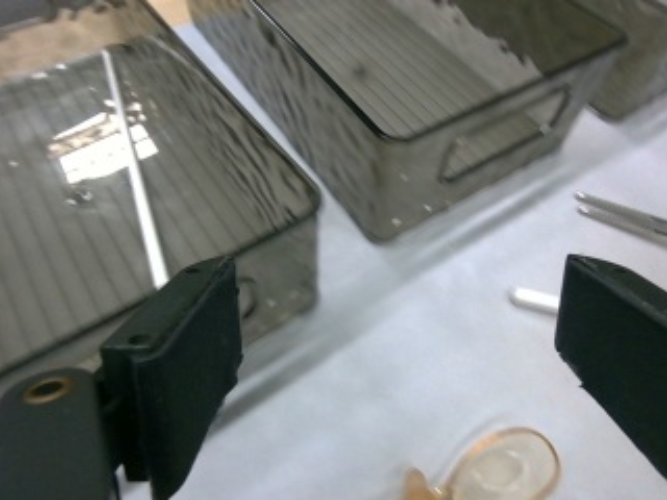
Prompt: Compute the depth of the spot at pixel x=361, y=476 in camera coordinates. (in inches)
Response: 7.1 inches

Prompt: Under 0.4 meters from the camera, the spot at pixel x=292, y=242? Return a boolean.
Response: True

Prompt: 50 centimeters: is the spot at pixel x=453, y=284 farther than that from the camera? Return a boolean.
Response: False

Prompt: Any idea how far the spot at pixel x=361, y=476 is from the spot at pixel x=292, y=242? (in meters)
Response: 0.099 meters

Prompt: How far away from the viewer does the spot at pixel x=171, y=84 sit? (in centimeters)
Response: 26.7 centimeters

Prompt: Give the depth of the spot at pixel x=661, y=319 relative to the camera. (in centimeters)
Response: 6.8 centimeters

